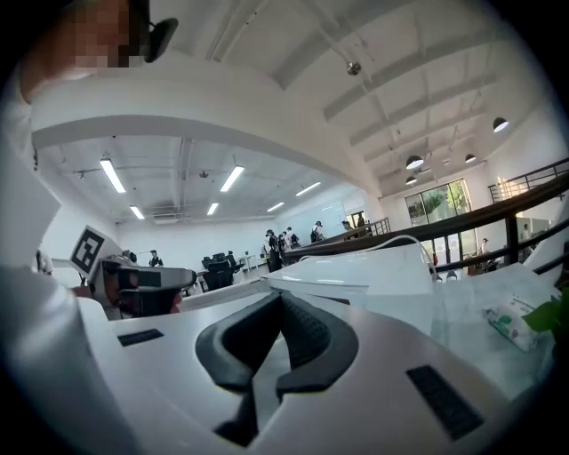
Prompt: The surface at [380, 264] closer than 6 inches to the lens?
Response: Nope

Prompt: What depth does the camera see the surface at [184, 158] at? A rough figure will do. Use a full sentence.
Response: The surface at [184, 158] has a depth from the camera of 98 inches.

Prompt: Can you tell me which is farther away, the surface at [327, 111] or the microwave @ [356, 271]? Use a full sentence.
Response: In terms of distance to the camera, between the surface at [327, 111] and the microwave @ [356, 271] the larger belongs to the surface at [327, 111].

